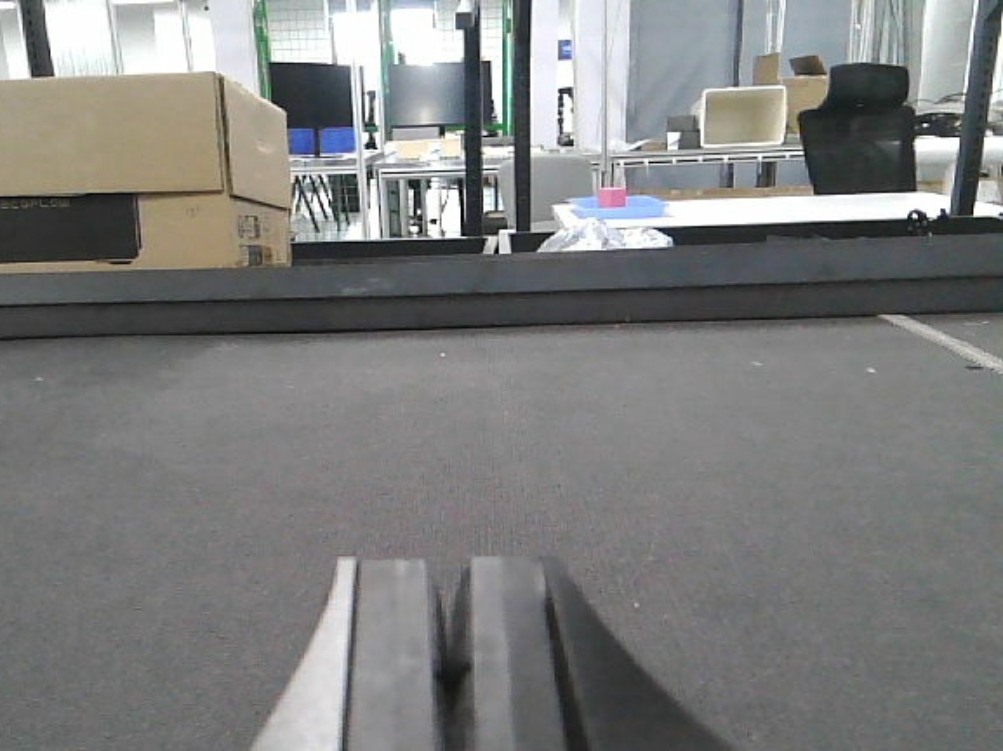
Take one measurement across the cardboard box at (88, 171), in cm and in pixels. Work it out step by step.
True size ≈ 21.5 cm
Edge pixels: (86, 78), (91, 269)
Size in pixels = √((91 − 86)² + (269 − 78)²) = 191 px
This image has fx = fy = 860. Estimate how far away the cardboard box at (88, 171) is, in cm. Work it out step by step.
Depth = focal length × true size / size in pixels = 860 × 21.5 / 191 = 96.8 cm
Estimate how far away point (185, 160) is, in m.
0.992
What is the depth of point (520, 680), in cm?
8.8
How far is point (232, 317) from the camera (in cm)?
102.1
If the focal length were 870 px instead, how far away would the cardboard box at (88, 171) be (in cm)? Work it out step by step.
Depth = focal length × true size / size in pixels = 870 × 21.5 / 191 = 97.9 cm
